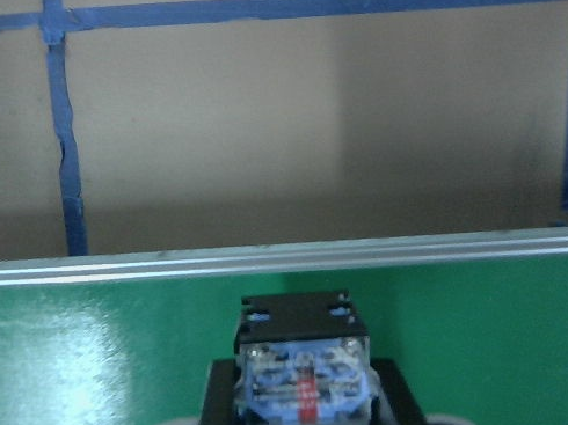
Operator: Give the 3D distance separating the spot at pixel column 563, row 342 and the spot at pixel column 36, row 86. (in centimetres) A rough figure will do. Don't use digits.
Robot: Twenty-five centimetres
Operator: closer one? the spot at pixel column 42, row 188 / the spot at pixel column 563, row 342
Robot: The spot at pixel column 563, row 342
Operator: Depth reading at the spot at pixel column 481, row 212, in centimetres? A rough figure will do. Don't use digits.
Robot: Twenty-seven centimetres
Operator: When you look at this picture and think about how far things are from the camera, which would you say is nearer, the spot at pixel column 184, row 277 or the spot at pixel column 36, row 86?
Robot: The spot at pixel column 184, row 277
